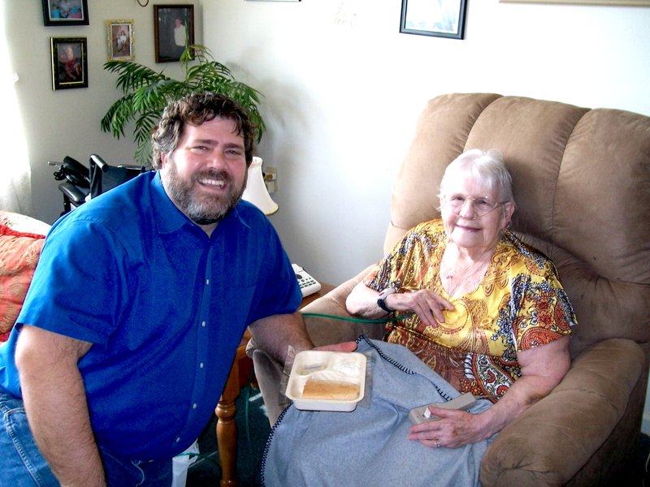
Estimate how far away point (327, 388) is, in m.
1.425
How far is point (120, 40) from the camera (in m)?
3.035
